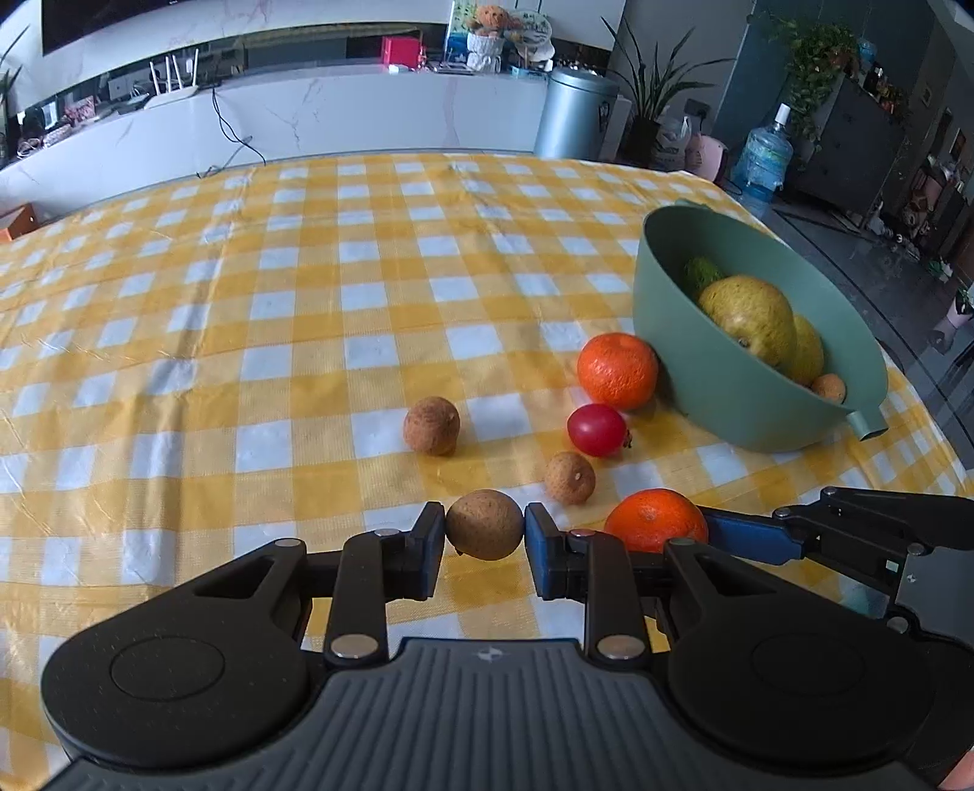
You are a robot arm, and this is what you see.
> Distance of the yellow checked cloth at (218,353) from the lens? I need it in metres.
The yellow checked cloth at (218,353) sits about 0.237 m away.
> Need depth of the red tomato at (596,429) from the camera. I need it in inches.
Close to 8.7 in.
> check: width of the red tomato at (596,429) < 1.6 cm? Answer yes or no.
No.
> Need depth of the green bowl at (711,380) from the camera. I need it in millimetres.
Its depth is about 212 mm.
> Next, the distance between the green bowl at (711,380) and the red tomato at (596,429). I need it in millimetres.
Estimated: 66 mm.
